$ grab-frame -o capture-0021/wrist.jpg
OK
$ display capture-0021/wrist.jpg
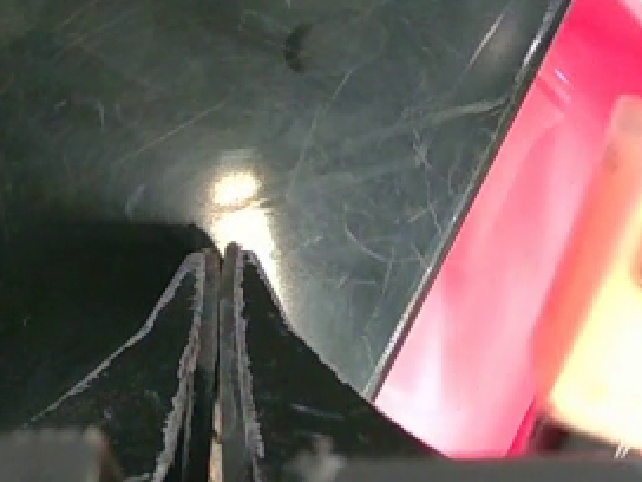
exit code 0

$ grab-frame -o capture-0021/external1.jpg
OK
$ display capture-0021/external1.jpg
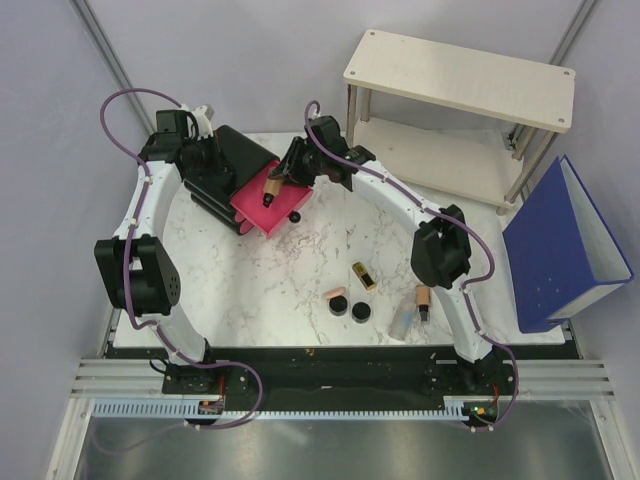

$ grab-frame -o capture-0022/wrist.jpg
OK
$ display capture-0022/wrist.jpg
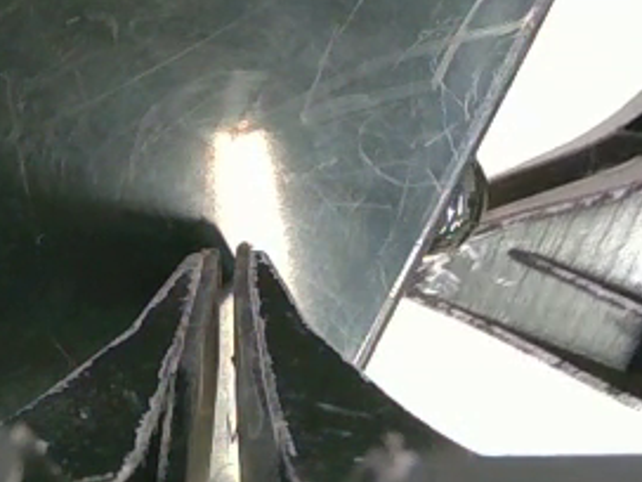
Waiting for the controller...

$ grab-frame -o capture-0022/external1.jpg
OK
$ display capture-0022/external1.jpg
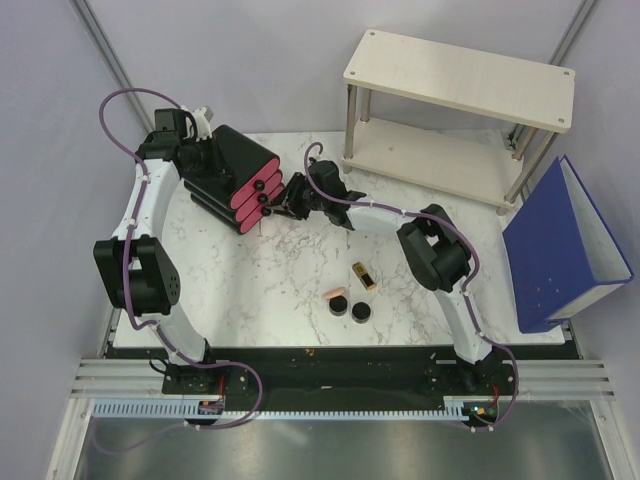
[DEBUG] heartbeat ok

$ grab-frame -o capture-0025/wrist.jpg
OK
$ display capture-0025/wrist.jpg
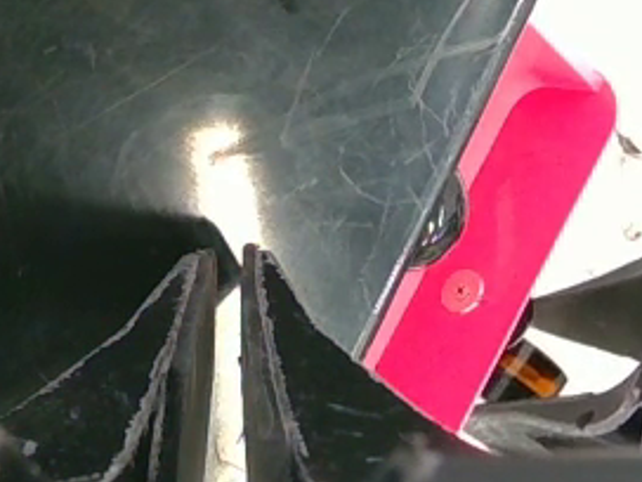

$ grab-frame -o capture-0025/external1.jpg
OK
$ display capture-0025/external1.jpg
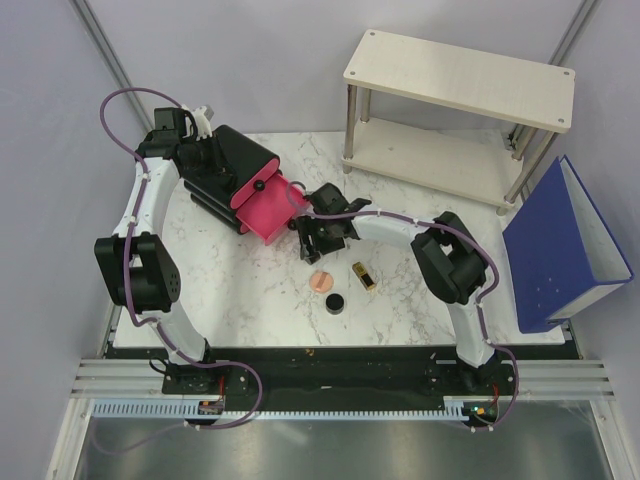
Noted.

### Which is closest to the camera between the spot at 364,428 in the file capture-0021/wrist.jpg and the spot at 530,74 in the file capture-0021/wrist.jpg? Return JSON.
{"result": "spot at 364,428 in the file capture-0021/wrist.jpg"}

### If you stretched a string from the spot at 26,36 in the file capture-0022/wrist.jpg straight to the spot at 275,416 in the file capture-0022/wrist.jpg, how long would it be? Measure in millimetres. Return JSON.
{"result_mm": 81}

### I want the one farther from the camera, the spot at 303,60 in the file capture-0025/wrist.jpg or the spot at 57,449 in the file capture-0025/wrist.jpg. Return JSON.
{"result": "spot at 303,60 in the file capture-0025/wrist.jpg"}

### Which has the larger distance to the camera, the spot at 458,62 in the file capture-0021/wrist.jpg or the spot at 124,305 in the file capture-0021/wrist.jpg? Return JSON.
{"result": "spot at 458,62 in the file capture-0021/wrist.jpg"}

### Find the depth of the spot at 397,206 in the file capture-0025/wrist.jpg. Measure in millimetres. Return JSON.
{"result_mm": 183}

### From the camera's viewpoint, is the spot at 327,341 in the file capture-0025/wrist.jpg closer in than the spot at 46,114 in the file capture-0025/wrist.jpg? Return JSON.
{"result": true}

